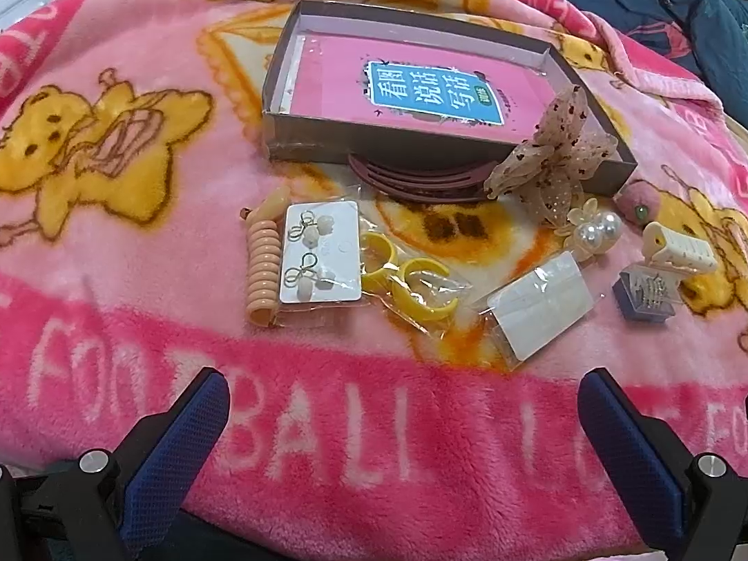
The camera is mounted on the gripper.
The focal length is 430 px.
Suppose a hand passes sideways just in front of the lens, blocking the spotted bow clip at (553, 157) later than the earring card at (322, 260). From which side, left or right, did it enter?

Left.

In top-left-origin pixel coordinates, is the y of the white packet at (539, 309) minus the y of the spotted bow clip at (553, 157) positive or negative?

Positive.

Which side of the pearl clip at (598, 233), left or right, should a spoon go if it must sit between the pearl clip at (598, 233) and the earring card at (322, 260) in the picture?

Left.

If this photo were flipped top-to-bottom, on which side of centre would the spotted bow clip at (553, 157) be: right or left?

Right.

